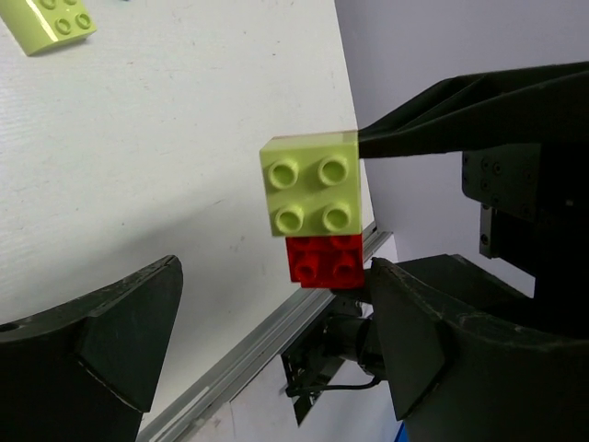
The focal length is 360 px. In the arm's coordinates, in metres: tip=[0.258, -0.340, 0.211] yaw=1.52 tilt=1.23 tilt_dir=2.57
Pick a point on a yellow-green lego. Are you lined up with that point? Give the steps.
Yellow-green lego: pixel (43, 25)
Where the gripper would land if it went straight down: (66, 258)
Offset right in the image ≈ -0.030 m
Offset up in the image ≈ 0.155 m
Image right, in the arm's axes = (cos(yaw), sin(yaw)) = (cos(1.52), sin(1.52)) = (0.051, 0.999)
Image up, in the arm's axes = (-sin(yaw), cos(yaw)) = (-0.999, 0.051)
Move = offset right × image right + offset up × image up = -0.030 × (0.051, 0.999) + 0.155 × (-0.999, 0.051) = (-0.156, -0.022) m
Goal = tip + move = (0.258, -0.340) + (-0.156, -0.022) = (0.102, -0.362) m
Length of the move = √((-0.156)² + (-0.022)²) = 0.158 m
Lined up (within 0.02 m)? 0.158 ≥ 0.02, so no
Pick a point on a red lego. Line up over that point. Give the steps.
Red lego: pixel (322, 261)
Where the gripper would land if it went straight down: (66, 258)
Offset right in the image ≈ 0.016 m
Offset up in the image ≈ 0.001 m
Image right, in the arm's axes = (cos(yaw), sin(yaw)) = (cos(1.52), sin(1.52)) = (0.051, 0.999)
Image up, in the arm's axes = (-sin(yaw), cos(yaw)) = (-0.999, 0.051)
Move = offset right × image right + offset up × image up = 0.016 × (0.051, 0.999) + 0.001 × (-0.999, 0.051) = (0.000, 0.016) m
Goal = tip + move = (0.258, -0.340) + (0.000, 0.016) = (0.258, -0.324) m
Length of the move = √(0.000² + 0.016²) = 0.016 m
Already lined up (within 0.02 m)? 0.016 < 0.02, so yes
